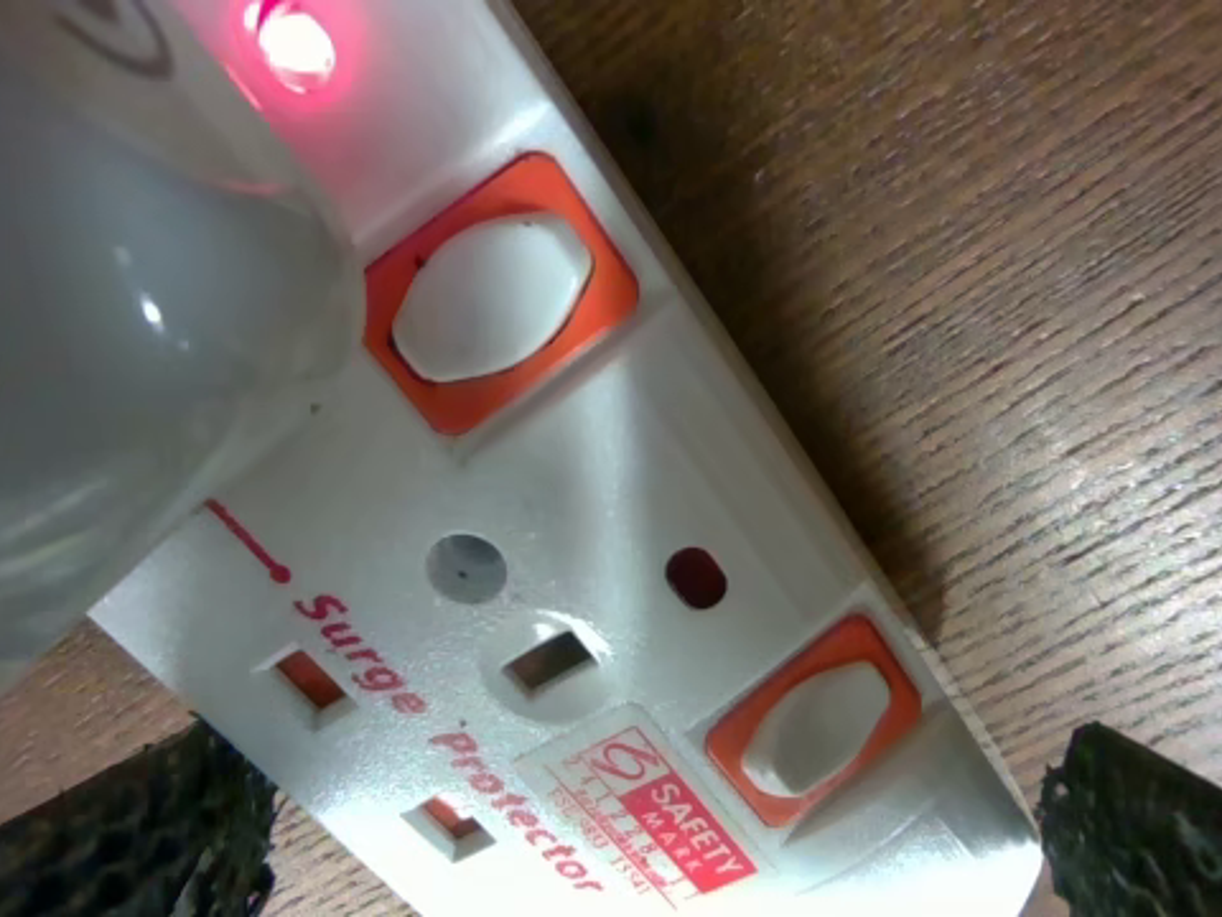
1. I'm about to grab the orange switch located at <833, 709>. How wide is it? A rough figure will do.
about 21 mm
